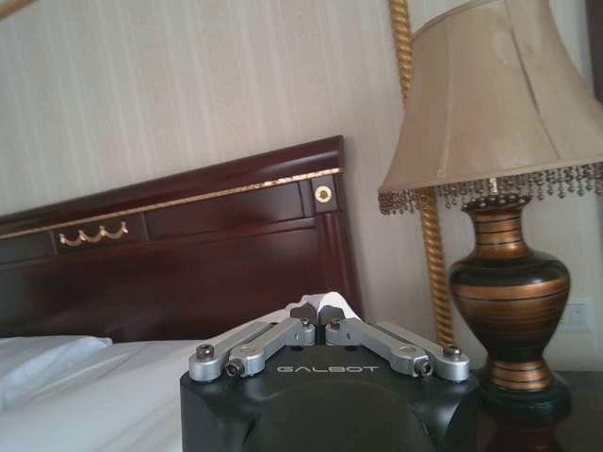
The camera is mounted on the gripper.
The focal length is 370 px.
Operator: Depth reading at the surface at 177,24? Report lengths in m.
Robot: 1.24 metres
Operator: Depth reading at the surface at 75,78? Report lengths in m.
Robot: 1.45 metres
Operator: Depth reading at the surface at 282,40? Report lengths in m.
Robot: 1.12 metres
